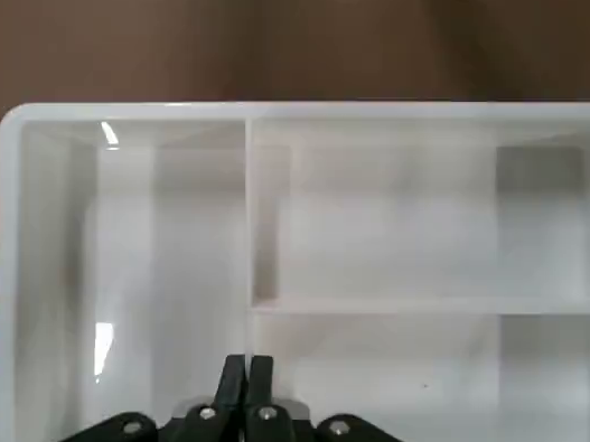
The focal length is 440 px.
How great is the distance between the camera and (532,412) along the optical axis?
0.615 feet

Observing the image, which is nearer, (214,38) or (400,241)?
(400,241)

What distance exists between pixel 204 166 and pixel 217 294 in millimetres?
58

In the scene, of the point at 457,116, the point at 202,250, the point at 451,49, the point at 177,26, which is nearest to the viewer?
the point at 457,116

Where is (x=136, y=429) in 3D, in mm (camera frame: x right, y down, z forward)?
(-38, 50, 99)

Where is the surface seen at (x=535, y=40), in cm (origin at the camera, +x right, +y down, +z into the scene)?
(24.2, -18.2, 45.5)

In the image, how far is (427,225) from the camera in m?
0.20

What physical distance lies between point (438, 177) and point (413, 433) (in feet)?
0.38

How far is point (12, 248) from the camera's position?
0.553ft

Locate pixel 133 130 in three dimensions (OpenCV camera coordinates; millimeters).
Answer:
(-68, -38, 181)

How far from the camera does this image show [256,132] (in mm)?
181

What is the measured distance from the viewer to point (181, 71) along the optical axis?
418mm

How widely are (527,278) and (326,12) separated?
33.8cm

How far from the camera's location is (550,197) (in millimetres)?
200

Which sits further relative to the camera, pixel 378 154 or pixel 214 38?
pixel 214 38

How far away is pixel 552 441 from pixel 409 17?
39.2 cm

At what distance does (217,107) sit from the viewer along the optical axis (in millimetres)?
172

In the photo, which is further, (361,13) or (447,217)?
(361,13)

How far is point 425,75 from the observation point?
44.3 cm

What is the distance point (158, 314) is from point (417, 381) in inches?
4.72

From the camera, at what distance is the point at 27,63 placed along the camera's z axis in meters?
0.40

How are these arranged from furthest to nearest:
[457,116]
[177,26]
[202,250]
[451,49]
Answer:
[451,49], [177,26], [202,250], [457,116]

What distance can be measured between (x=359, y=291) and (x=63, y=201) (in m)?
0.14
